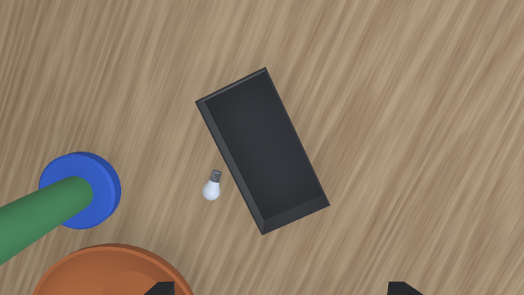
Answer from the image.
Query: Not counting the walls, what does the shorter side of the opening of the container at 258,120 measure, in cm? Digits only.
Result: 7.7
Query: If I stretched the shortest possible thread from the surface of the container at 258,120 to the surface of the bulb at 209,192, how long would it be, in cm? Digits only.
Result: 1.5
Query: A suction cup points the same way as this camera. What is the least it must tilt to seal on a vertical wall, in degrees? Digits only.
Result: 80
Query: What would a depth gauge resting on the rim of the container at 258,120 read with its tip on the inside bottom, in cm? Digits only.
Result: 3.7
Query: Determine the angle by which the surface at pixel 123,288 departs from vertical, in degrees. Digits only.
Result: 90
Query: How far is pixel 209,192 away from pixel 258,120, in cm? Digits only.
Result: 9.9
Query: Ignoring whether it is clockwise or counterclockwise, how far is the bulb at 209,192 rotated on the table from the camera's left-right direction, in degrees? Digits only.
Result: 72
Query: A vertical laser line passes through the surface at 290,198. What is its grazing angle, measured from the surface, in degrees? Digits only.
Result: 90
